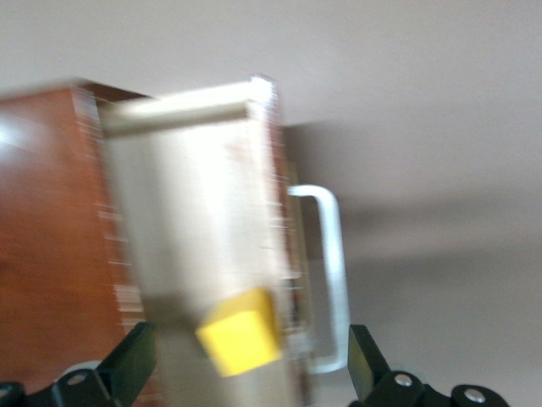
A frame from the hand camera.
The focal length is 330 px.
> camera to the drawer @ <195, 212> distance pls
Approximately 11.7 in.
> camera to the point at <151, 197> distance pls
Approximately 10.8 in.
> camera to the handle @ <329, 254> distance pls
Approximately 16.5 in.
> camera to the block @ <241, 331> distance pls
Approximately 10.8 in.
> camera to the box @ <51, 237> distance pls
Approximately 9.2 in.
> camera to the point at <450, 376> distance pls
Approximately 16.7 in.
